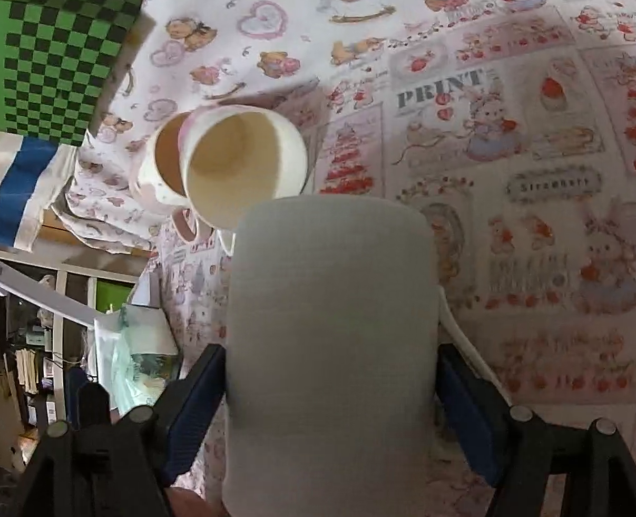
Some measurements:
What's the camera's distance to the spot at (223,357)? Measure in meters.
0.104 m
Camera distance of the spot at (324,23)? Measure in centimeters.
16.9 cm
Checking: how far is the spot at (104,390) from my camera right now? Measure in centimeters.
12.9 cm
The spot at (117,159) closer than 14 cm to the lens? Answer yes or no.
no
